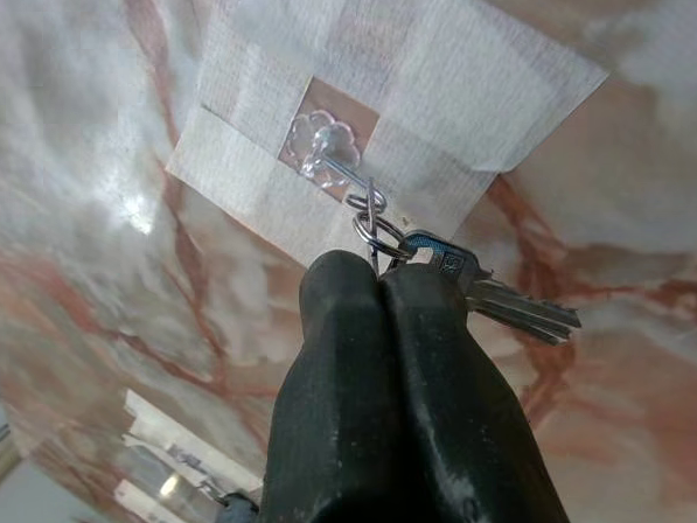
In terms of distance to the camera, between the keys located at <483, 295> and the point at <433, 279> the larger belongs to the keys located at <483, 295>.
